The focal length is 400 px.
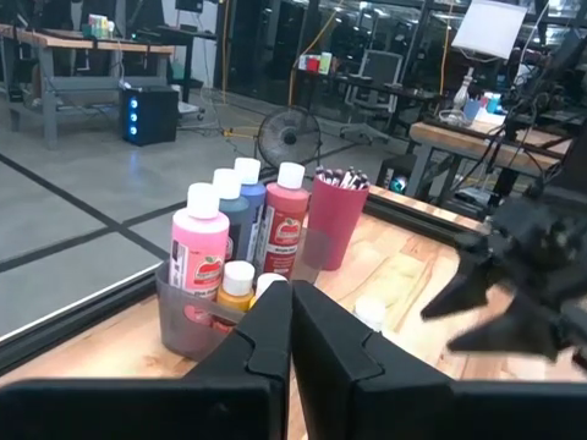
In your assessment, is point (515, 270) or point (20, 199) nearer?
point (515, 270)

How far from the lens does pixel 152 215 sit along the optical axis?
2.38m

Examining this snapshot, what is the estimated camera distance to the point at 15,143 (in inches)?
117.28

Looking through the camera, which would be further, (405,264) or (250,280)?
(405,264)

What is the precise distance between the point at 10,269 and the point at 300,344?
2037 millimetres

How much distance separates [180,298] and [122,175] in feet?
9.20

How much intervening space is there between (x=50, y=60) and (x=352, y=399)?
3519 millimetres

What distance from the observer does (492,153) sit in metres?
1.78

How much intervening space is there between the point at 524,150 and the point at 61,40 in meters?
2.99

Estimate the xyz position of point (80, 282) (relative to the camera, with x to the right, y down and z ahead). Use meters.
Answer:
(-0.957, 0.282, 1.691)

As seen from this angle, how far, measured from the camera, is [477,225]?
81.8 centimetres

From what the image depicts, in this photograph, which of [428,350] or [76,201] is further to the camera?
[76,201]

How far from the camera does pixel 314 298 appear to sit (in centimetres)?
9.3

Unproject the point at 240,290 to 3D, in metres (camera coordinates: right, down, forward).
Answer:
(-0.047, 0.061, 0.341)

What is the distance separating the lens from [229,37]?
5.00 meters

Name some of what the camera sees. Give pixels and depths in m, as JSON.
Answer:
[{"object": "tray", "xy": [187, 324], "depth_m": 0.353}]

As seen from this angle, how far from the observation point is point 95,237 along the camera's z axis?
6.698 ft

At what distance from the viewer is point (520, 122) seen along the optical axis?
1.93 metres
